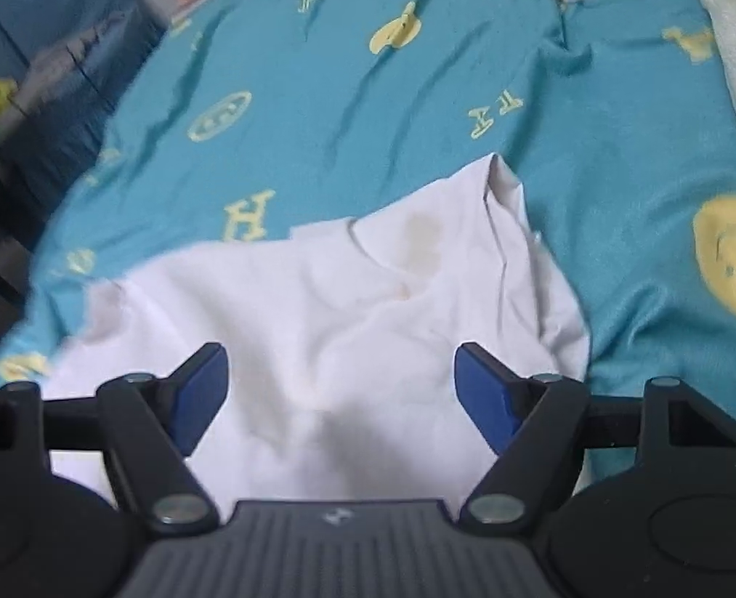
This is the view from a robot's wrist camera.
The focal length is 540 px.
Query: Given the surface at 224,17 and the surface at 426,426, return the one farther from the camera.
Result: the surface at 224,17
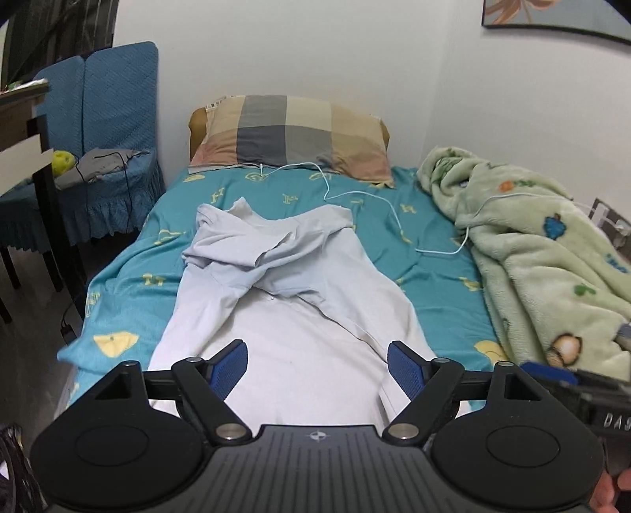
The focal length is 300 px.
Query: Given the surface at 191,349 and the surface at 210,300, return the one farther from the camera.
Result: the surface at 210,300
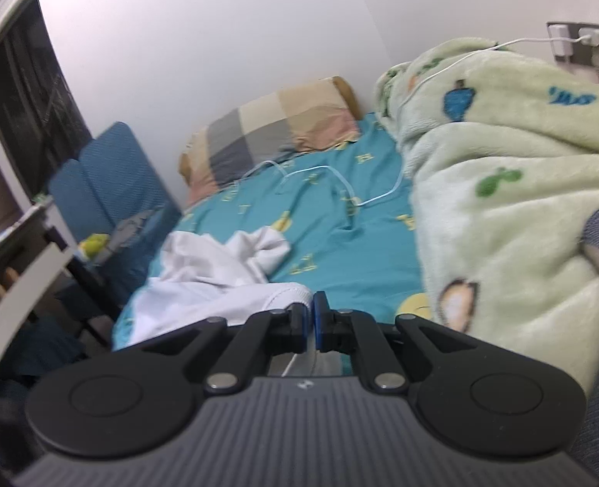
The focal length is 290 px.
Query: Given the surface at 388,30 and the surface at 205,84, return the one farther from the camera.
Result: the surface at 205,84
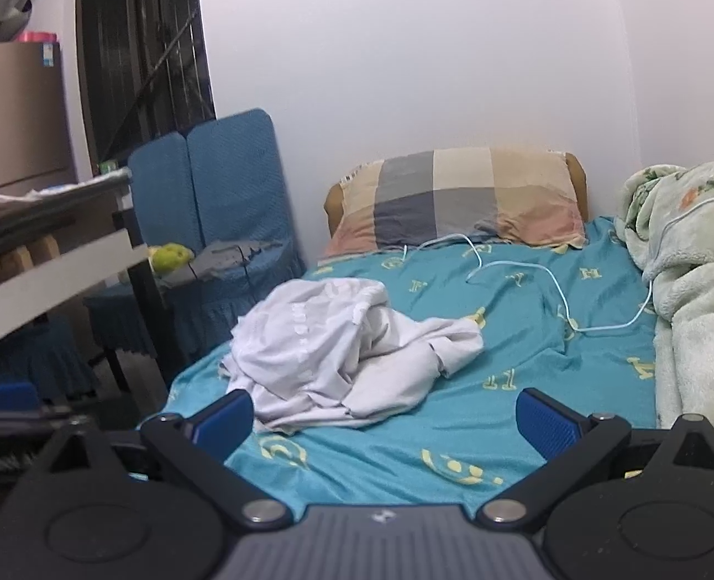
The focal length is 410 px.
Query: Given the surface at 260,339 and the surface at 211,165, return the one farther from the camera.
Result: the surface at 211,165
